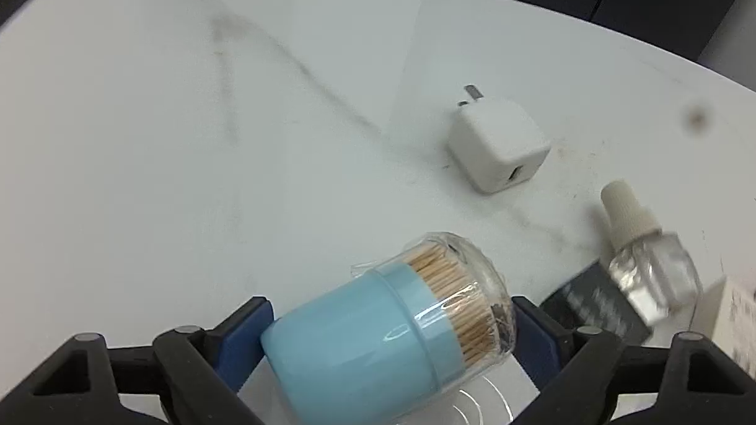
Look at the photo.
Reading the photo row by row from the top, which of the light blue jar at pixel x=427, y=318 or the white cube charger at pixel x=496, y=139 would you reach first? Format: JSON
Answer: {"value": "the white cube charger"}
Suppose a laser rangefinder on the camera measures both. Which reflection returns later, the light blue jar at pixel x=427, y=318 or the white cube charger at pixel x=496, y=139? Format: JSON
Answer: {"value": "the white cube charger"}
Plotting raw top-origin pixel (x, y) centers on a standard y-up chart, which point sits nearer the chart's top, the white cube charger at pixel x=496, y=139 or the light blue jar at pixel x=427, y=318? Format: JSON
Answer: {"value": "the light blue jar"}
